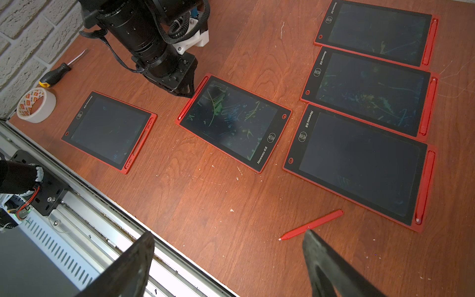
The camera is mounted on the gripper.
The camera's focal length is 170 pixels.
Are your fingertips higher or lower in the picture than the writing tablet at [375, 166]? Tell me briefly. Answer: The fingertips are lower in the picture.
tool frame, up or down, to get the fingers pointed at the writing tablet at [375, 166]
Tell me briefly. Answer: You'd move down.
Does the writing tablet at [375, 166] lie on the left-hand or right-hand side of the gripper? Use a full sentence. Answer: The lateral correction needed for the writing tablet at [375, 166] is to the right.
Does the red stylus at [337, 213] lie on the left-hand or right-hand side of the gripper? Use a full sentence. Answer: The lateral correction needed for the red stylus at [337, 213] is to the right.
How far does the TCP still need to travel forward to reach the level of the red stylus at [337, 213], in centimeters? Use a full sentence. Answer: For the fingertips to be even with the red stylus at [337, 213], the arm must advance 14.3 centimeters.
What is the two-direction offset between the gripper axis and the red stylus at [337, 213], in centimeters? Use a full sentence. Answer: The gripper should go 17.7 centimeters to the right and 13.2 centimeters down.
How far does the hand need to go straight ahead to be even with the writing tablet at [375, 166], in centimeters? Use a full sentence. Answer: The remaining forward travel before the fingers are even with the writing tablet at [375, 166] is 19.0 centimeters.
